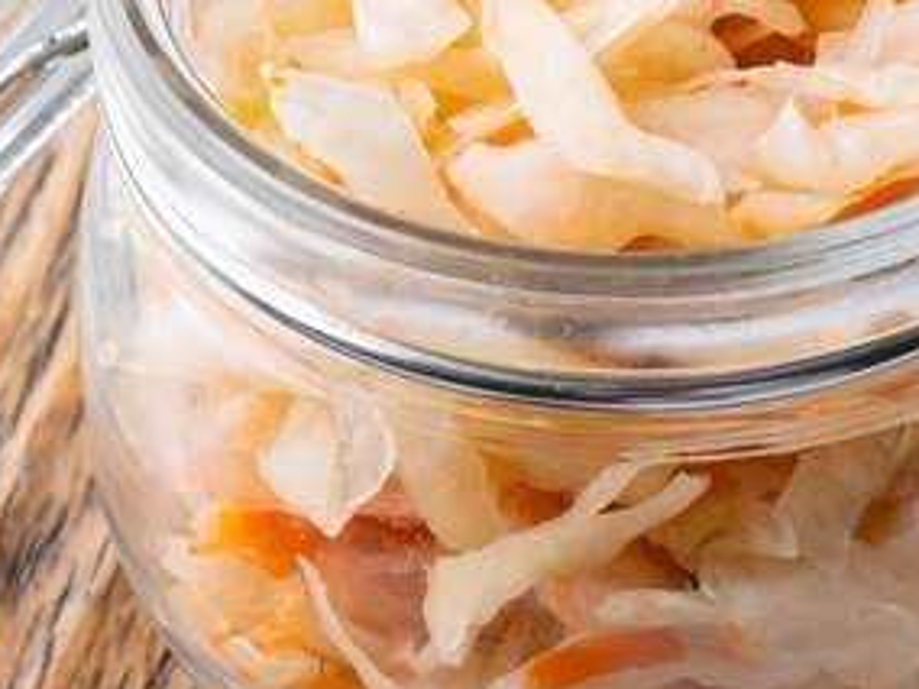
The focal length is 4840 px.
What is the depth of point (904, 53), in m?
0.396
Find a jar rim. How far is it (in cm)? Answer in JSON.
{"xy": [616, 276], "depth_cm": 36.7}
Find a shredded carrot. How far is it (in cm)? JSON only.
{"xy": [600, 658], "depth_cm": 38.5}
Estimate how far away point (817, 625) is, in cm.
38.3
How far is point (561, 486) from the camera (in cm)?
38.2
